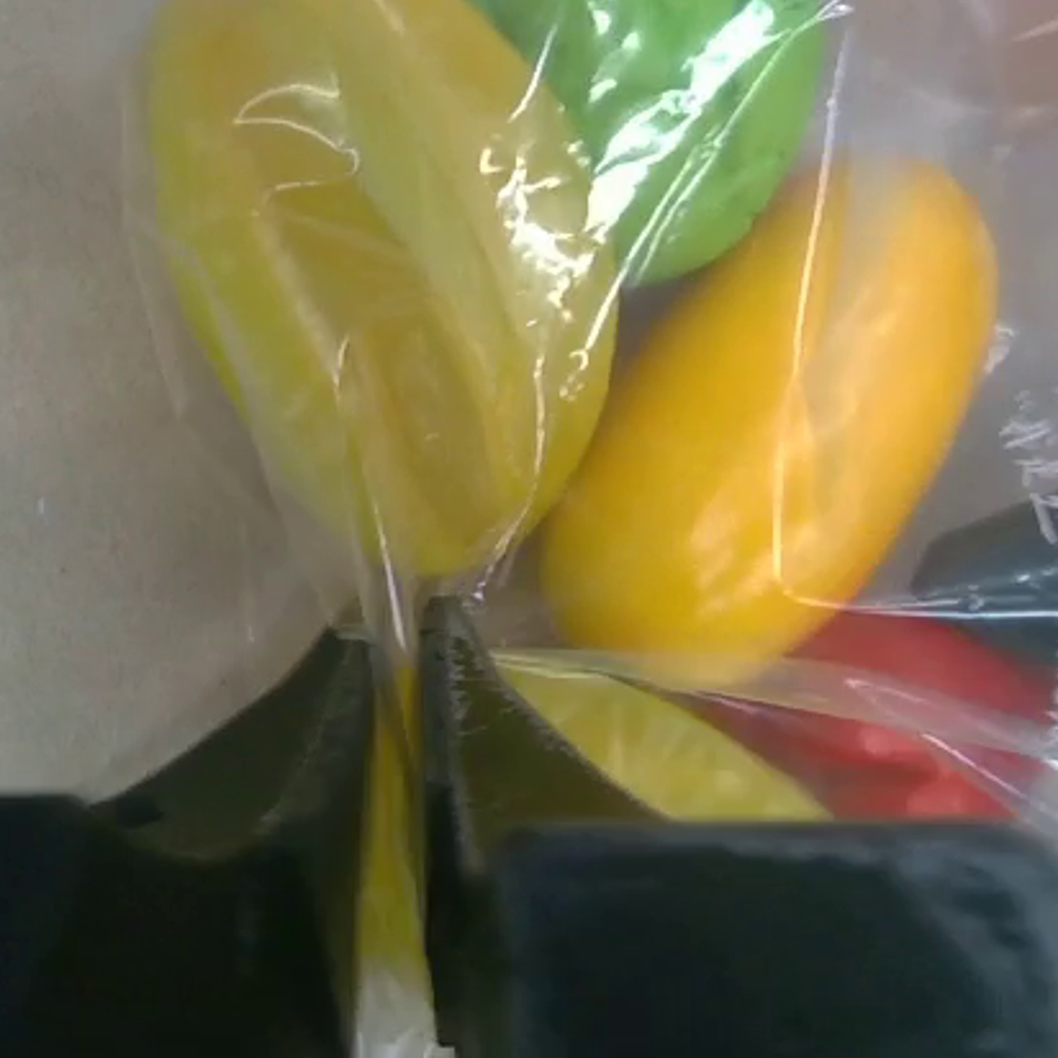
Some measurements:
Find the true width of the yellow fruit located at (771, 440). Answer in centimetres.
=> about 5.4 centimetres
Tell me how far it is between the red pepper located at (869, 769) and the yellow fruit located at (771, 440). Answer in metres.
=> about 0.061 metres
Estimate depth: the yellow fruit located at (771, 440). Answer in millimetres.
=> about 155 millimetres
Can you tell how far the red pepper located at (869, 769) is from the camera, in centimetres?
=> about 16.8 centimetres
